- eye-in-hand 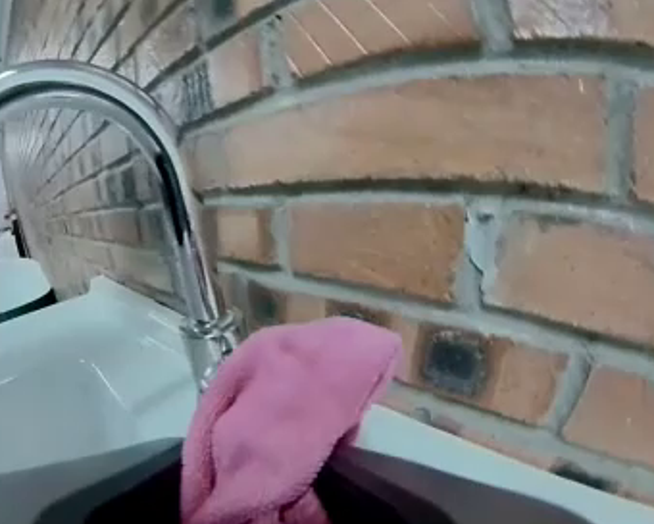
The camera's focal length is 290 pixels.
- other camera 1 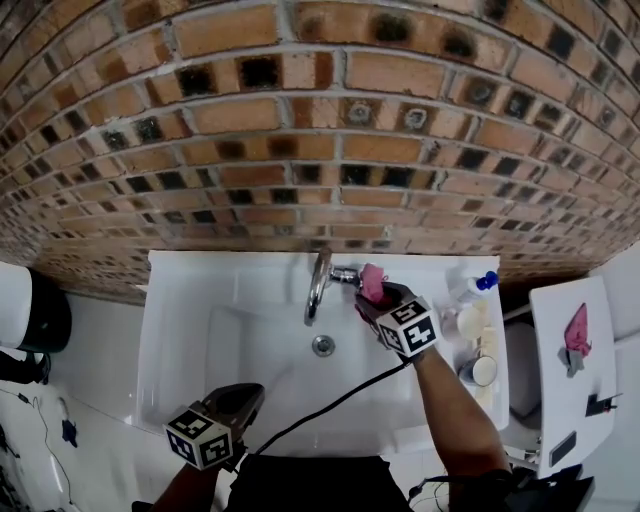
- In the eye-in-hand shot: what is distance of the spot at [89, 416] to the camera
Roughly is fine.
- ~222 millimetres
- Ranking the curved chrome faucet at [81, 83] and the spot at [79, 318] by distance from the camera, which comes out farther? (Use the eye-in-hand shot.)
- the spot at [79, 318]
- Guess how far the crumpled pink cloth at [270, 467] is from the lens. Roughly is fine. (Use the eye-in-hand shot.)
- ~59 millimetres
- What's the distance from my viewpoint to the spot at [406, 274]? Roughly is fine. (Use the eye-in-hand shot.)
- ~167 millimetres
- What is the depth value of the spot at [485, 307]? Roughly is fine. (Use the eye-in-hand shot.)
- ~147 millimetres
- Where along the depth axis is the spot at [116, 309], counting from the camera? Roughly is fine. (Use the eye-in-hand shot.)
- ~408 millimetres
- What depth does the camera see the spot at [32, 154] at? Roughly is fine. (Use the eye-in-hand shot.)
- ~818 millimetres
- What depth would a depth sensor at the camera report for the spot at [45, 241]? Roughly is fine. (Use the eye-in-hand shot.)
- ~1034 millimetres
